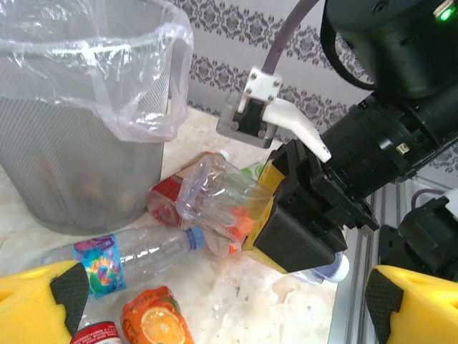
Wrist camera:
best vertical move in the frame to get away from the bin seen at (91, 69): down
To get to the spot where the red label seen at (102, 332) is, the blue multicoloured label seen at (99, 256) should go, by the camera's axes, 0.024 m to the right, 0.061 m down and 0.048 m back.
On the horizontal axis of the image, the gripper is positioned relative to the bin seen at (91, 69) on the right.
